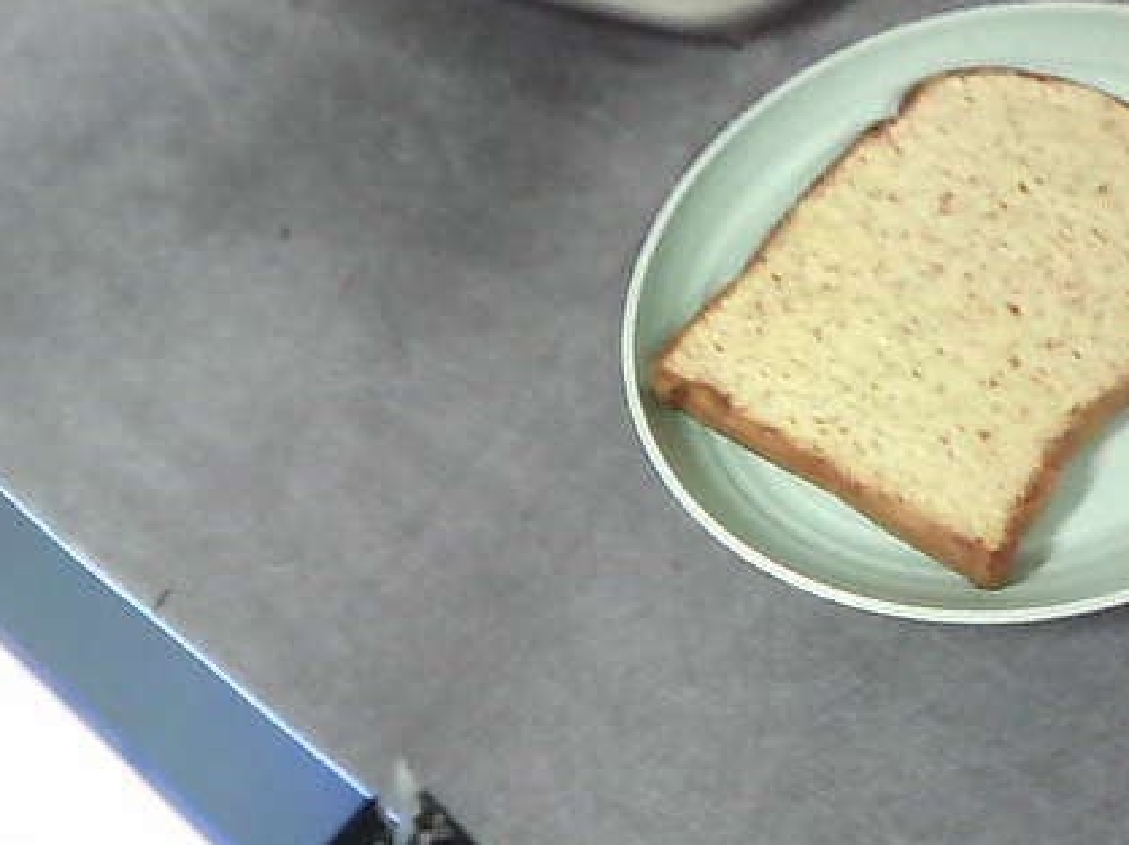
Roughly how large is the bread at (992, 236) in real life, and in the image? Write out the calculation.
True size: about 14.0 cm
Opposite edges: (819, 484), (1094, 91)
Size in pixels = sqrt((1094 - 819)^2 + (484 - 91)^2) = 480 px
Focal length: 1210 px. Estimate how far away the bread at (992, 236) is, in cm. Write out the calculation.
Distance = focal length * true size / size in pixels = 1210 * 14.0 / 480 = 35.3 cm
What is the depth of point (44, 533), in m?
0.48
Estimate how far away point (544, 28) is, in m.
0.47
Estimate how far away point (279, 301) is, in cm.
47.4
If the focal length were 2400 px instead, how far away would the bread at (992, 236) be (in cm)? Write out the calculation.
Distance = focal length * true size / size in pixels = 2400 * 14.0 / 480 = 70.0 cm
